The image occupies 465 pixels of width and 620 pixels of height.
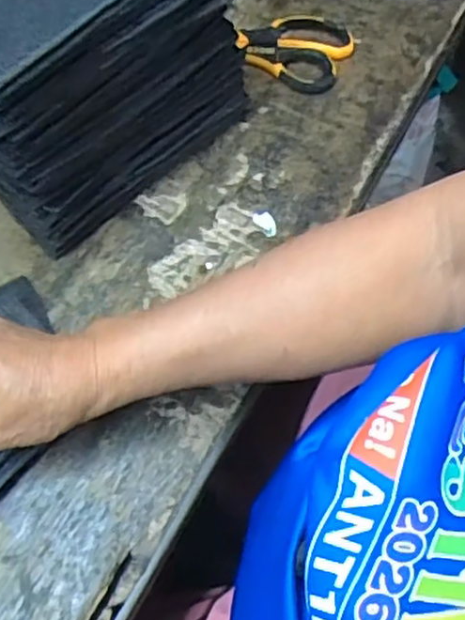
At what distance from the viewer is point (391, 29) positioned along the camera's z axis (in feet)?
1.977

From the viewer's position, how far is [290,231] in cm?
49.9

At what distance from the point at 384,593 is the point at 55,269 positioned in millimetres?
328

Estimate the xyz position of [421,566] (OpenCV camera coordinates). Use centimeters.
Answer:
(6.2, 8.5, 22.4)

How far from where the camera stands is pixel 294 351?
36.2cm

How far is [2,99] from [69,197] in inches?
4.39

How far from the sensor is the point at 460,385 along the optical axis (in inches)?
9.92

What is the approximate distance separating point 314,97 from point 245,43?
80 millimetres

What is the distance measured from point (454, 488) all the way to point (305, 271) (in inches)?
6.15

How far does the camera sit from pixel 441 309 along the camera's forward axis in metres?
0.347

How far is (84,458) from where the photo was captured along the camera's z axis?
0.411 metres

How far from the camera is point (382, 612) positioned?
220mm

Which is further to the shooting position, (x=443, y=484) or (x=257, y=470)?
(x=257, y=470)

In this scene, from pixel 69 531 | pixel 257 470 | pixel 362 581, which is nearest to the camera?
pixel 362 581

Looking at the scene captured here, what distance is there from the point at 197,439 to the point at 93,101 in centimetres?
21.6

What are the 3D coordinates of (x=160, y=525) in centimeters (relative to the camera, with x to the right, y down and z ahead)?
(-4.2, 12.5, 39.4)

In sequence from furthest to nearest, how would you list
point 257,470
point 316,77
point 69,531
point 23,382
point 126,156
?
point 257,470 → point 316,77 → point 126,156 → point 69,531 → point 23,382

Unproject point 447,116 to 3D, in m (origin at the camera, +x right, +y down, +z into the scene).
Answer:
(0.492, -0.445, 1.522)

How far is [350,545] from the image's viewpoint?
0.810 ft

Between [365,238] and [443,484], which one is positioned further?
[365,238]

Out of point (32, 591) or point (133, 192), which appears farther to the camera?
point (133, 192)

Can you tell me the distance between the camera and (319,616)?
0.775ft

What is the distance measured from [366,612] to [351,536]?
30mm
